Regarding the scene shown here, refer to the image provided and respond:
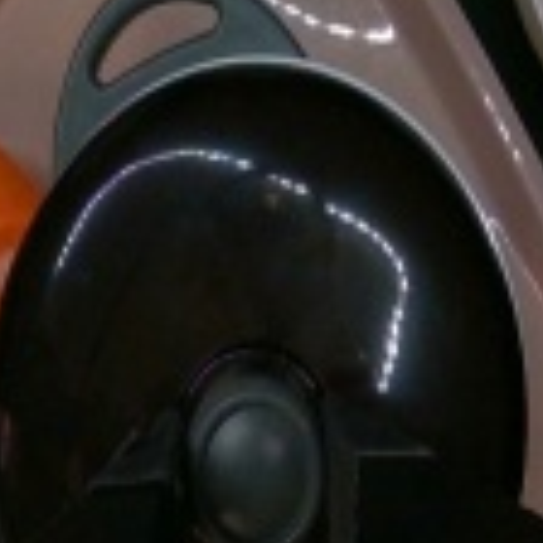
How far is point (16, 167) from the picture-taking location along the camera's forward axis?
8.14 inches

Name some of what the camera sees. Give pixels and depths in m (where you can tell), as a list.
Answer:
- pink tray [540,273]: 0.226 m
- black glossy pot lid [249,249]

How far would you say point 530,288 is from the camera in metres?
0.229

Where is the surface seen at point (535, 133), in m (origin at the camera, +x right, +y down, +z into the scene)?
(0.075, -0.029, 0.228)

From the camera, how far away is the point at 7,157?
8.13 inches

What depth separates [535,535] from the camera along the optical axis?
9.2cm

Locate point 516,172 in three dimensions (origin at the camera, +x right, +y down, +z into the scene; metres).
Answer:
(0.068, -0.020, 0.219)

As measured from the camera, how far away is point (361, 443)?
0.119 meters

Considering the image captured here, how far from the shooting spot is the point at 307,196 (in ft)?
0.465

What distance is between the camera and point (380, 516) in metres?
0.101

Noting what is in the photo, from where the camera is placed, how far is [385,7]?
225 millimetres

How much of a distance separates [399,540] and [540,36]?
0.455 feet
